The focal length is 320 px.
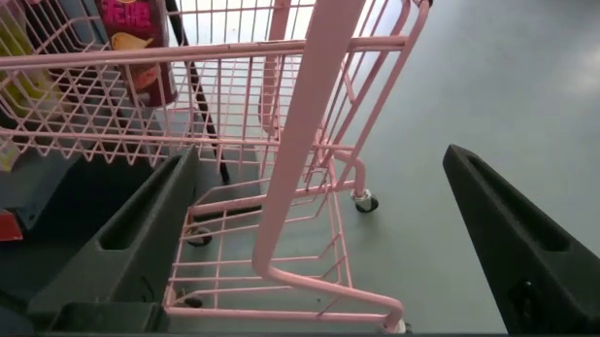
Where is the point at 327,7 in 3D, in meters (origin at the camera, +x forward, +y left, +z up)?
(0.178, -0.016, 0.091)

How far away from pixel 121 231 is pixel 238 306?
0.683 metres

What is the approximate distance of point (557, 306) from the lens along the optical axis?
68 millimetres

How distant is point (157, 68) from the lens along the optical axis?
1.060 ft

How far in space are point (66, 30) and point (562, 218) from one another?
1.224 m

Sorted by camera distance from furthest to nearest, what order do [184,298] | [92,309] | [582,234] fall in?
1. [582,234]
2. [184,298]
3. [92,309]

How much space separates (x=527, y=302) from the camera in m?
0.078

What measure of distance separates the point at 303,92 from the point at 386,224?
700 millimetres

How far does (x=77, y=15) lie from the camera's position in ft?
1.513

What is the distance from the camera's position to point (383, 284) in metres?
0.753

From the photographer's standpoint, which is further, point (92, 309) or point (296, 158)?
point (296, 158)

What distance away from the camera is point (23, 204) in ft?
1.267

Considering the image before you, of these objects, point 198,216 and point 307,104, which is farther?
point 198,216

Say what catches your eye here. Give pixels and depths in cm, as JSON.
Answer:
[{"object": "can", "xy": [137, 41], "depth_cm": 32.1}]

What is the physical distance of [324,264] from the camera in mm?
758

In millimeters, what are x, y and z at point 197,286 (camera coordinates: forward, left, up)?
(695, 225, -260)

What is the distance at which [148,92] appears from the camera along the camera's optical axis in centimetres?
36.2

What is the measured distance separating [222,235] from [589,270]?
2.496 ft
